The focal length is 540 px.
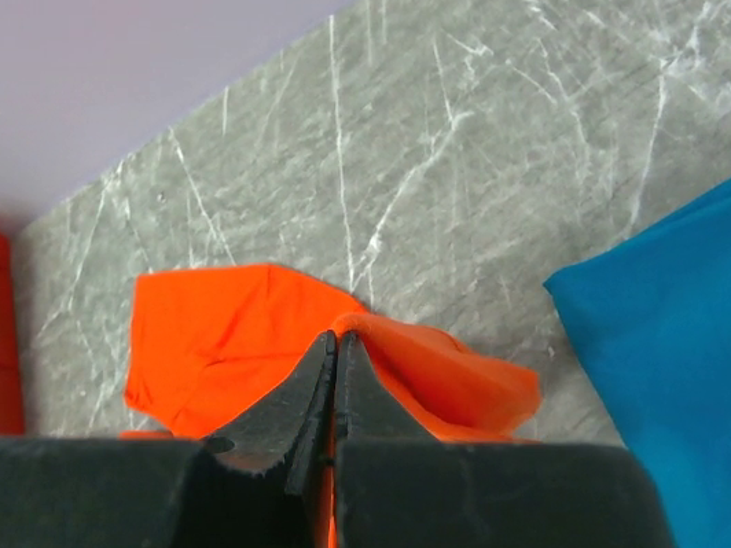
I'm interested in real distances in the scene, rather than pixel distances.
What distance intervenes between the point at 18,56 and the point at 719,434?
68.5 cm

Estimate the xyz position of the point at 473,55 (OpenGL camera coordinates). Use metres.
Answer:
(0.102, 0.206, -0.511)

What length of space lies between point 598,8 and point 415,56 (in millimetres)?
167

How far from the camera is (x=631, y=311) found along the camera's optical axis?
0.382m

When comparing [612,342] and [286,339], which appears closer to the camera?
[612,342]

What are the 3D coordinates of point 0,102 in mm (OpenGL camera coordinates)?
(-394, 185, -573)

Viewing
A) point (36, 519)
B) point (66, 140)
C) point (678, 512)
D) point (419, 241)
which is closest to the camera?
point (36, 519)

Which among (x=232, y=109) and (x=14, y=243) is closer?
(x=232, y=109)

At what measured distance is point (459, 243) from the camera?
47.8 centimetres

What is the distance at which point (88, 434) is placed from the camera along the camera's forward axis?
2.040 ft

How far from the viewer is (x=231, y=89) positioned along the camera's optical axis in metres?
0.637

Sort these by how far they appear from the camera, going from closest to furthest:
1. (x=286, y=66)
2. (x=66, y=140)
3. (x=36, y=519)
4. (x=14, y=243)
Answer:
(x=36, y=519) < (x=286, y=66) < (x=66, y=140) < (x=14, y=243)

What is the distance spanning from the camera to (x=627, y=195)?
42.7 cm

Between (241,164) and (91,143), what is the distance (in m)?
0.213

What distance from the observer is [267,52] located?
618 mm

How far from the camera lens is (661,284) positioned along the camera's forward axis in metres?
0.378

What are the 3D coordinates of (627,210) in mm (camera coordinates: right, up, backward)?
(205, 50, -425)

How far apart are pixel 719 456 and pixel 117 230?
65.3cm

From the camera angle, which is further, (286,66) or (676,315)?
(286,66)

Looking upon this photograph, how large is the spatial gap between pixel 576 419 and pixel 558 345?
0.057 meters

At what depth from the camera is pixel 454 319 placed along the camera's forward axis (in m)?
0.466

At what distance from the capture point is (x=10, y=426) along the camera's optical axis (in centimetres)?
64.7

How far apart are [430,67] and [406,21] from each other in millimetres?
66
